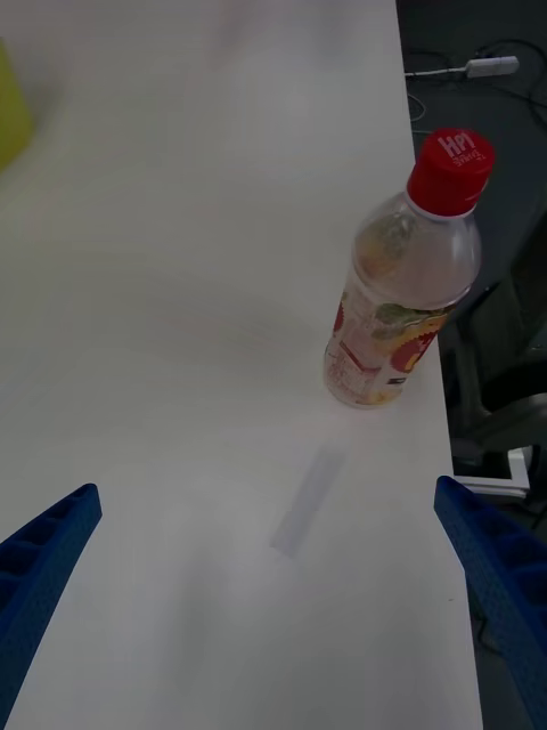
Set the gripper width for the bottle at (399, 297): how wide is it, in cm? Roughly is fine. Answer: 6cm
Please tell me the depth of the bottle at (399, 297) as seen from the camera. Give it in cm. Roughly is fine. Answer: It's about 23cm away.
